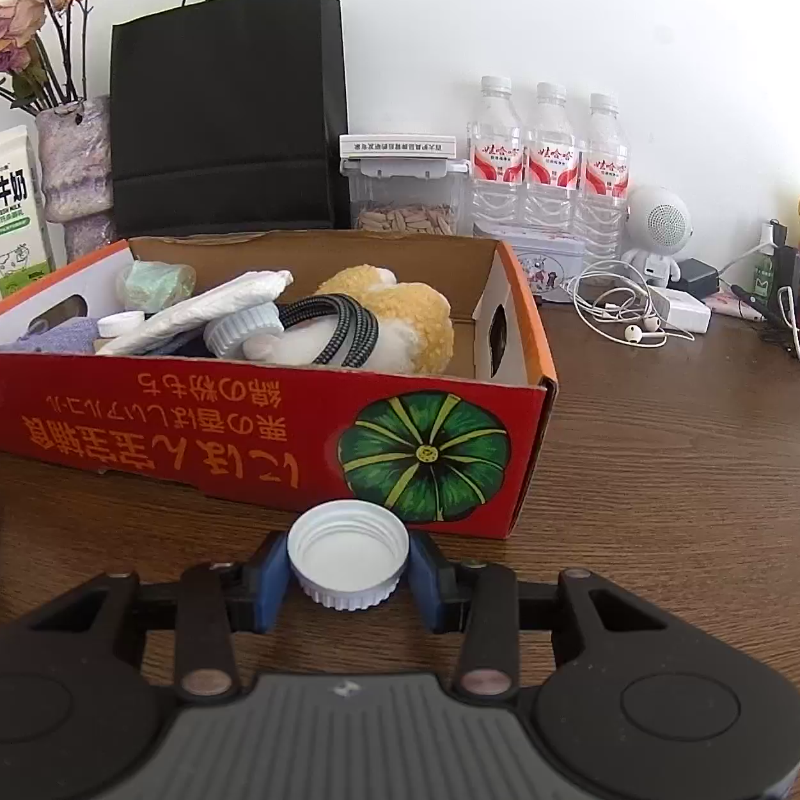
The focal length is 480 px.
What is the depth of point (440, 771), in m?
0.04
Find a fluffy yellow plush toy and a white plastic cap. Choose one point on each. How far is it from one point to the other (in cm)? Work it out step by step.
Fluffy yellow plush toy: pixel (412, 318), depth ≈ 23.8 cm
White plastic cap: pixel (348, 561), depth ≈ 13.6 cm
Offset across the image ≈ 10.1 cm
Depth offset = 23.8 - 13.6 = 10.2 cm
Total distance = sqrt(offset across the image^2 + depth offset^2) = sqrt(10.1^2 + 10.2^2) = 14.4 cm
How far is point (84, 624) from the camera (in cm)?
7.2
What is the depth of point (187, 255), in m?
0.38
